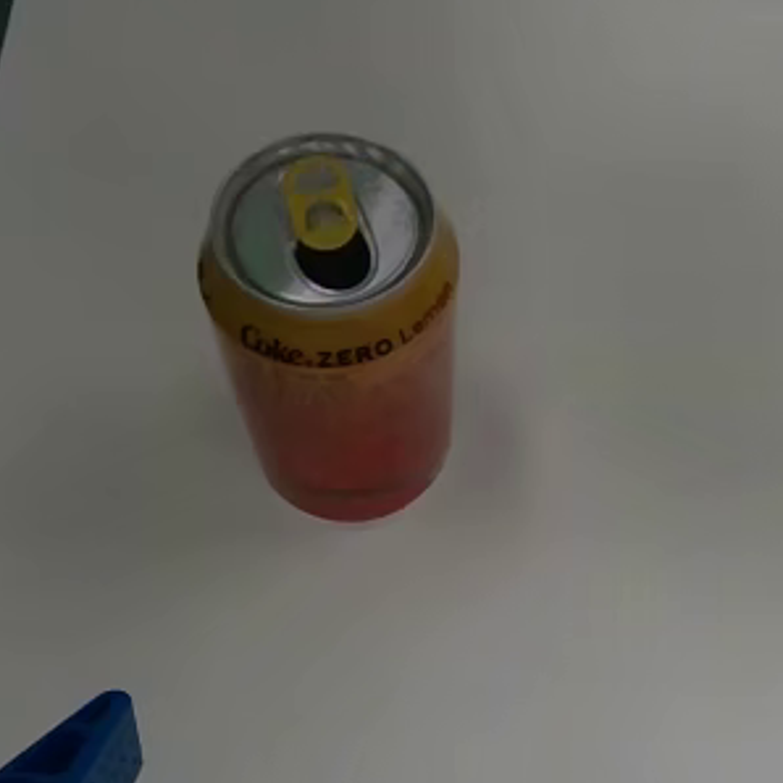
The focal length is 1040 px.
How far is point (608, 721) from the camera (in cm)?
32.0
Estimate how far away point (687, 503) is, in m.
0.358
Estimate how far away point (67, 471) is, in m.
0.336
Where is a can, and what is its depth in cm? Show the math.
Position in the image: (332, 303)
Edges: (216, 327), (453, 327)
Apparent size = 453 - 216 = 237 px
Physical size ~ 5.9 cm
Depth = focal length * physical size / apparent size = 1040 * 5.9 / 237 = 25.9 cm
